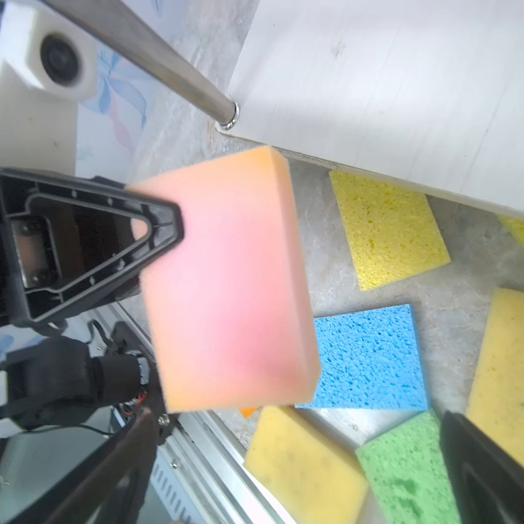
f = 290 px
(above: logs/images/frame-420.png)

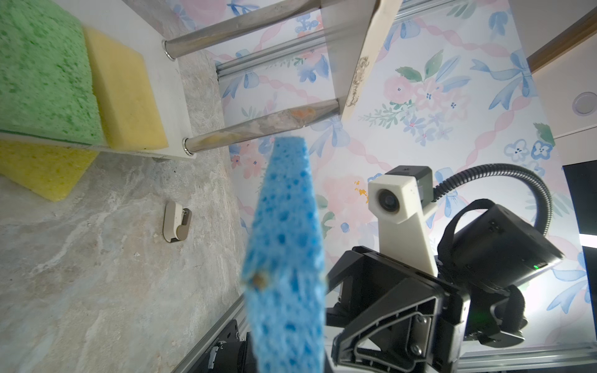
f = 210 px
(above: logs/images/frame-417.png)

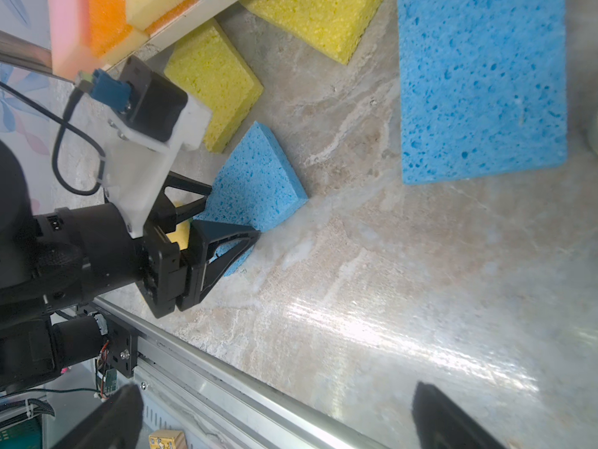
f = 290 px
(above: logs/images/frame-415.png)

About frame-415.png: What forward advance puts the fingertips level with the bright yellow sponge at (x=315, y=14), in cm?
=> Close to 19.5 cm.
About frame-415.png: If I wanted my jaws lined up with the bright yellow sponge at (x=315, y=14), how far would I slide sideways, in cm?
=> Maybe 2.3 cm right.
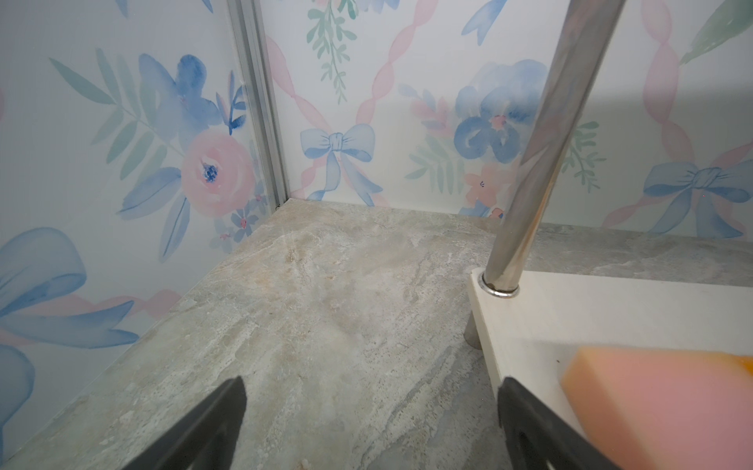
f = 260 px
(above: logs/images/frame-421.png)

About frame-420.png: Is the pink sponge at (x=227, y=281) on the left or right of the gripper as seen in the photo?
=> Confirmed: left.
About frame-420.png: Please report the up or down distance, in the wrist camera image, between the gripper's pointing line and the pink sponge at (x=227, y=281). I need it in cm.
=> 2.5 cm up in the tool frame.
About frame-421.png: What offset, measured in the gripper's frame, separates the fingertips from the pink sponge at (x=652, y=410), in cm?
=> 11.3 cm right, 1.7 cm down and 0.3 cm forward, gripper frame.
